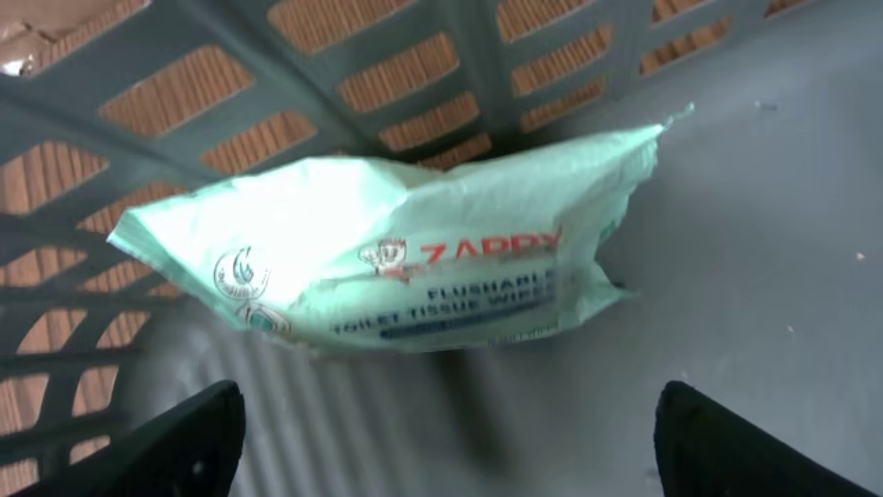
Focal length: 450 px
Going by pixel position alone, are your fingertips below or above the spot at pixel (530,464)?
Above.
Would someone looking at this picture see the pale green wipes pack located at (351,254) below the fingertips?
No.
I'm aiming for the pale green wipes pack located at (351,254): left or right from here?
Left.
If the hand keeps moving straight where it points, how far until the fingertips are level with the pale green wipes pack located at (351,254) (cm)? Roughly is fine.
3cm.
